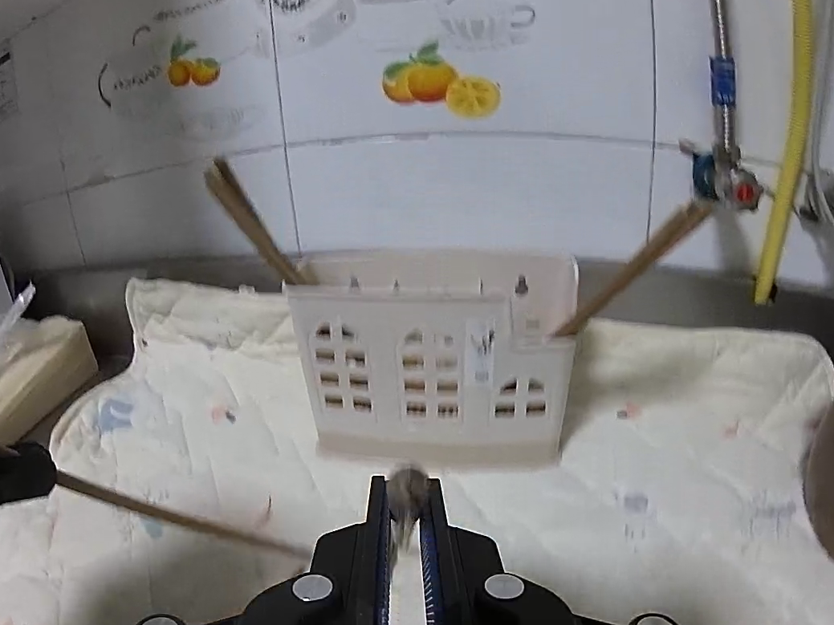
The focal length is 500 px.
- the beige plastic utensil caddy how wide
- 186 mm
